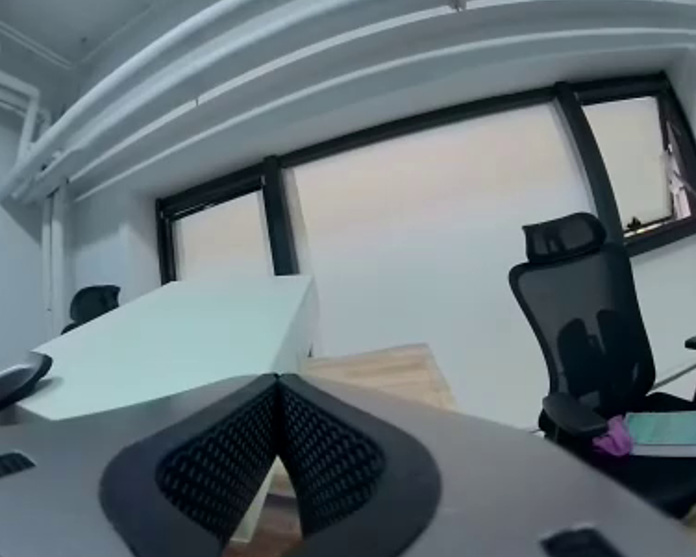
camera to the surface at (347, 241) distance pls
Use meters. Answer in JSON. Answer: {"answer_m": 1.50}
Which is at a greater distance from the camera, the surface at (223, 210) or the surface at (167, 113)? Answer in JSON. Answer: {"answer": "surface at (223, 210)"}
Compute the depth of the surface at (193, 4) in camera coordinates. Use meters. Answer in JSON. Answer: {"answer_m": 1.17}
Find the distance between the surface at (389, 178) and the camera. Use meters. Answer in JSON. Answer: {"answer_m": 1.44}
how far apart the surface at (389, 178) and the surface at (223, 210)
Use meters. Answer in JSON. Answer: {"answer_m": 1.03}
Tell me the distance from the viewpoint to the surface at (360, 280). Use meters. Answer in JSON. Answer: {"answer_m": 1.49}
